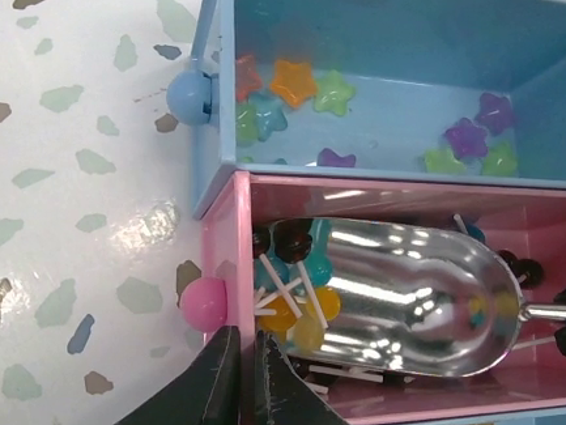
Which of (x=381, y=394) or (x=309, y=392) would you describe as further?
(x=381, y=394)

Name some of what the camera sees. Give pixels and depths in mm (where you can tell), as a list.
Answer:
- long pink plastic box (221, 237)
- blue plastic box (439, 28): 205 mm

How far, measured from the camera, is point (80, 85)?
21.1cm

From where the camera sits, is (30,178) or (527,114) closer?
(30,178)

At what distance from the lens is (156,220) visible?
21.0 cm

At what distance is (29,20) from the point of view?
8.24 inches

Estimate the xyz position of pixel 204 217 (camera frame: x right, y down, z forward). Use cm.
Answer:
(-3.1, 0.2, 20.2)

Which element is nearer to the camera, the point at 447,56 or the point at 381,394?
the point at 381,394

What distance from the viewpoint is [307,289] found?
7.51 inches

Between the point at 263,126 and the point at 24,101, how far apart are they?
0.314 ft

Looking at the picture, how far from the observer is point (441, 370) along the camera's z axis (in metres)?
0.182

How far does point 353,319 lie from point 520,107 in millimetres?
139

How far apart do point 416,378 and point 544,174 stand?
0.114m

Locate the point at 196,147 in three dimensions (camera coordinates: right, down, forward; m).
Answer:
(-0.036, -0.026, 0.212)

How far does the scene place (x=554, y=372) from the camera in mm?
208

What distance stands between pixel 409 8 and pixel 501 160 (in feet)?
0.314

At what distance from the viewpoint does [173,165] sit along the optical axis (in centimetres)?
21.6

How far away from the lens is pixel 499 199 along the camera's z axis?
0.592ft
